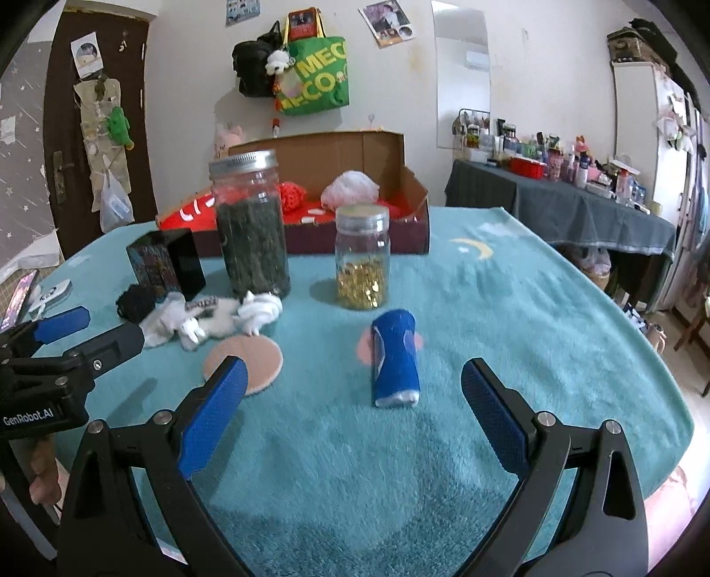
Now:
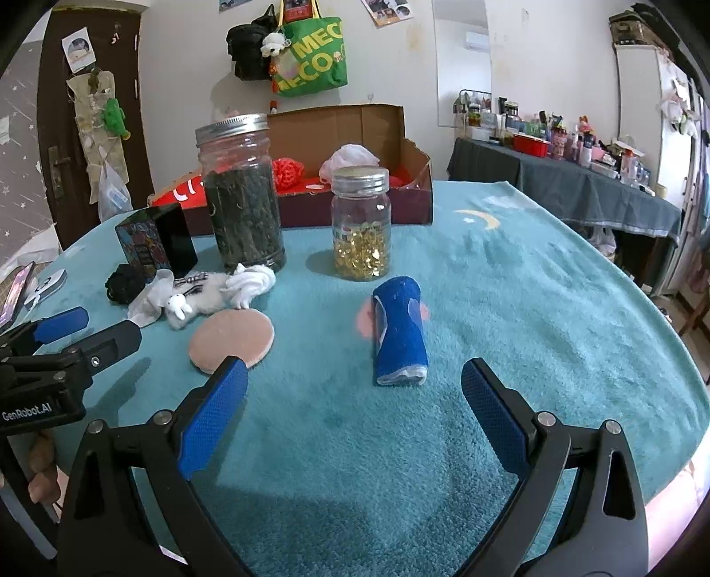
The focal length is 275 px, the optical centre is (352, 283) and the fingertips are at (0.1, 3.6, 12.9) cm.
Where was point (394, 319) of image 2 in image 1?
[391, 348]
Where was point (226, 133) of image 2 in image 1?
[239, 168]
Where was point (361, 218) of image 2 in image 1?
[362, 252]
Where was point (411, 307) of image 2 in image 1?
[406, 338]
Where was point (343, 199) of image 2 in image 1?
[346, 236]
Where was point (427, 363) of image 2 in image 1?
[419, 388]
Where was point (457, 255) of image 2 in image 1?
[451, 286]
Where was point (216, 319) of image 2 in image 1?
[228, 344]
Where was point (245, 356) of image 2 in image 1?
[256, 379]
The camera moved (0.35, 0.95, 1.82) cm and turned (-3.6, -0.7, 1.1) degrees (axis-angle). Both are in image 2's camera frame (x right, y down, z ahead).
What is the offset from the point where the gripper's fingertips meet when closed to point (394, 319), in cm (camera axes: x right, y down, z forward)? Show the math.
Same point in image 1: (391, 348)
Lens distortion: too large to triangulate
Estimated depth: about 14.3 cm
Right of the camera = (x - centre x) * depth / focal length = (394 - 352) * 14.3 / 275 = 2.2 cm
Down from the camera = (y - centre y) * depth / focal length = (319 - 283) * 14.3 / 275 = 1.9 cm
From the fingertips = (right, down, depth) - fingertips = (2.2, 1.9, 14.3) - (0.1, 3.6, 12.9) = (2.1, -1.7, 1.4) cm
Between the fingers? no
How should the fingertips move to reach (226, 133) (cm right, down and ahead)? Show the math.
Same point in image 1: (239, 168)
Lens distortion: too large to triangulate
Estimated depth: about 15.0 cm
Right of the camera: about -8.5 cm
Down from the camera: about -10.1 cm
From the fingertips = (right, down, depth) - fingertips = (-8.5, -10.1, 15.0) - (0.1, 3.6, 12.9) = (-8.6, -13.7, 2.1) cm
Between the fingers? no
